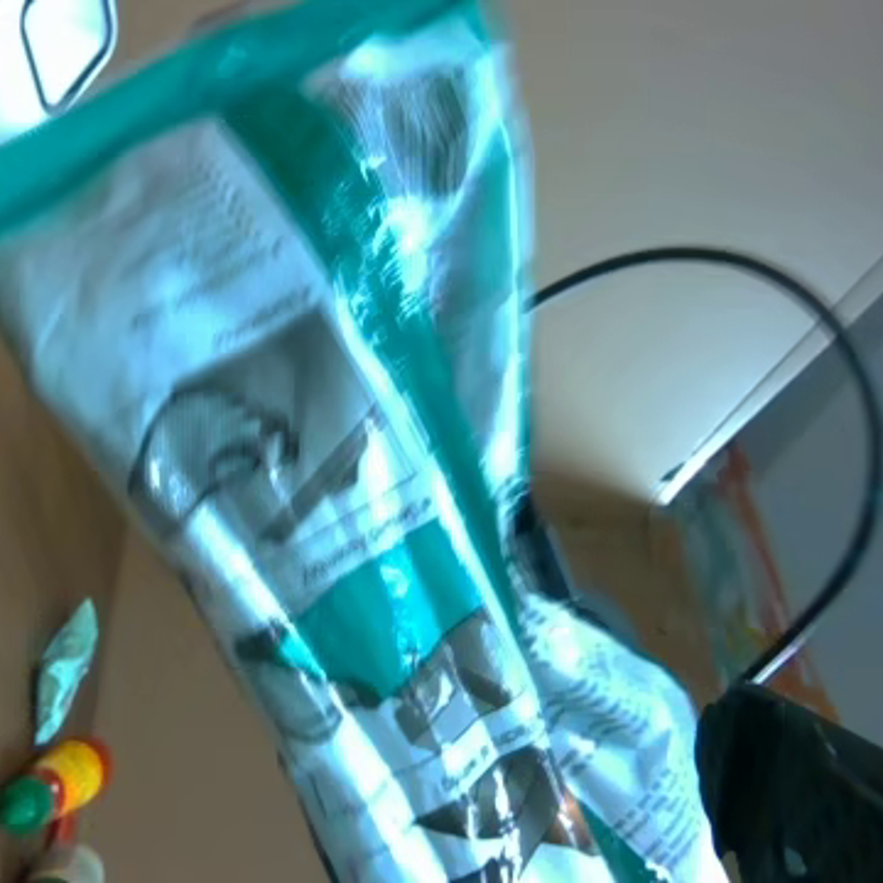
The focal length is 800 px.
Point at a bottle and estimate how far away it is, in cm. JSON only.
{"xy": [57, 786], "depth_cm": 64.8}
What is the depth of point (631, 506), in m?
1.087
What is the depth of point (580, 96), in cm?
58.4
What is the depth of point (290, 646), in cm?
14.8
